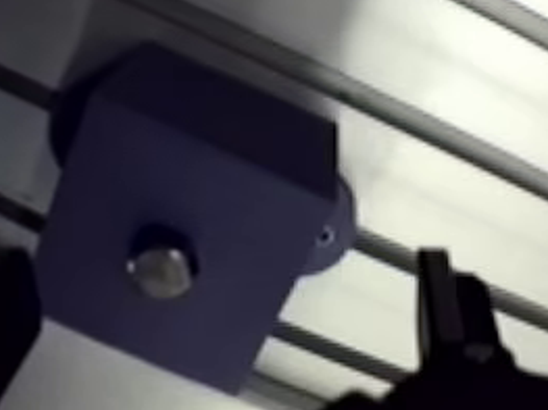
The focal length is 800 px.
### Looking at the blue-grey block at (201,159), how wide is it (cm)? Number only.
7.3

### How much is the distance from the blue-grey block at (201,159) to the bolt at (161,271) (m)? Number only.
0.033

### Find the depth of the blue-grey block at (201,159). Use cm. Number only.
21.4

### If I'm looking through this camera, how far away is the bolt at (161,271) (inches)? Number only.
8.5

